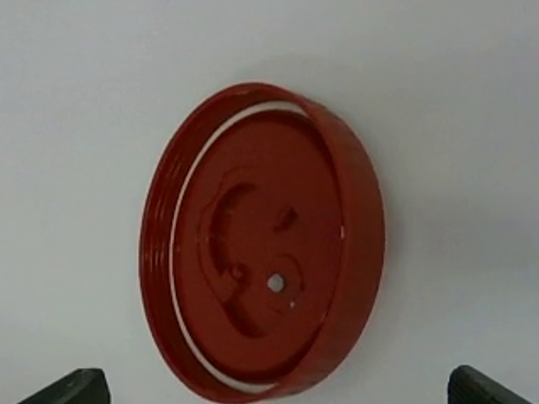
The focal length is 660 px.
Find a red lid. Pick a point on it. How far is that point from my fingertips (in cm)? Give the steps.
Where the fingertips would meet: at (273, 387), depth ≈ 14.9 cm
Red lid: at (262, 234), depth ≈ 24.6 cm
Ahead = object depth − fingertip depth = 24.6 − 14.9 = 9.7 cm
Right of the fingertips ≈ -0.3 cm
Down from the fingertips ≈ -4.4 cm
Straight-line distance = √(ahead² + right² + down²) = √(9.7² + (-0.3)² + (-4.4)²) = 10.7 cm
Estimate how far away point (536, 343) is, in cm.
21.3
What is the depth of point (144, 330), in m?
0.321
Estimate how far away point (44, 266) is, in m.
0.360
